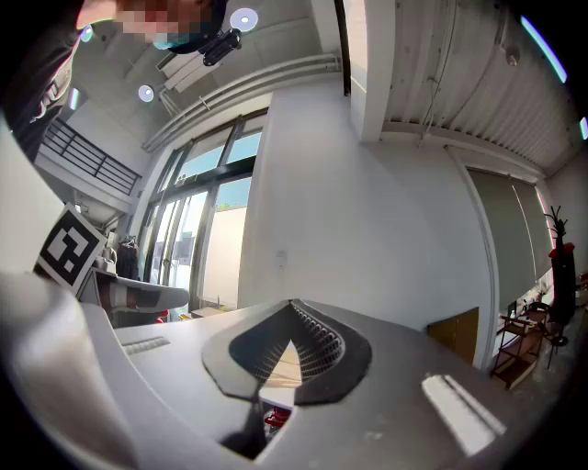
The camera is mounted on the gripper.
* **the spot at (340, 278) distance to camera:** 0.913 meters
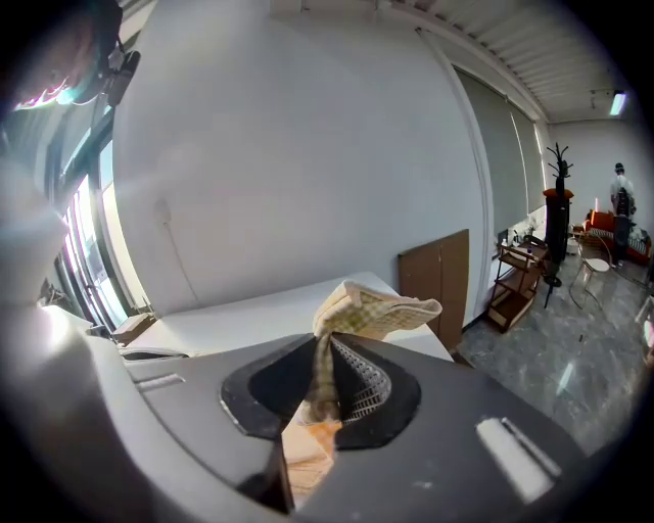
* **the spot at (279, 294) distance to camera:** 0.578 meters
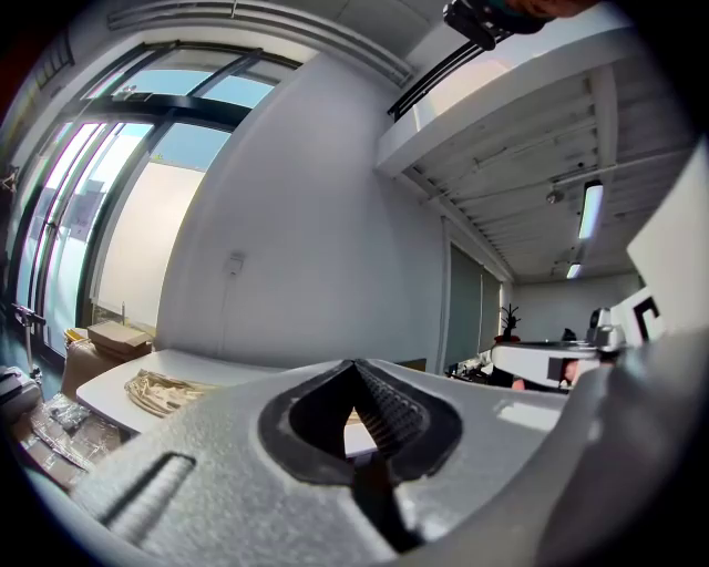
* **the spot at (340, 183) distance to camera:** 1.176 meters
